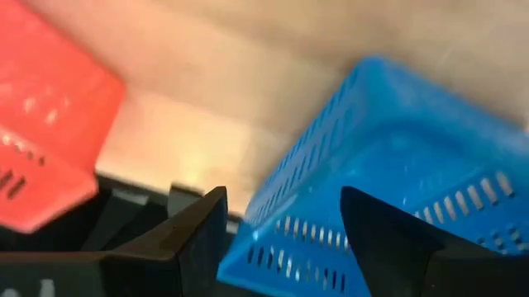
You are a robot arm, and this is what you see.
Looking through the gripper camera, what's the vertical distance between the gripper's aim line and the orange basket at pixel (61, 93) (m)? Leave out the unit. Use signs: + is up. 0.040
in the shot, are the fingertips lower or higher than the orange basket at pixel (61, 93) lower
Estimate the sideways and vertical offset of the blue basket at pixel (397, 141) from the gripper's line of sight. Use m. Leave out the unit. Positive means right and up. (0.053, 0.015)
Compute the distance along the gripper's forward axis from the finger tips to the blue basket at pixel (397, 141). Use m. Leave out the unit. 0.024
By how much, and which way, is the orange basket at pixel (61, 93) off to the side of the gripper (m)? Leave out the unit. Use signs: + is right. -0.090
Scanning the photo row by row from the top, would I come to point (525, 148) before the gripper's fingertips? yes
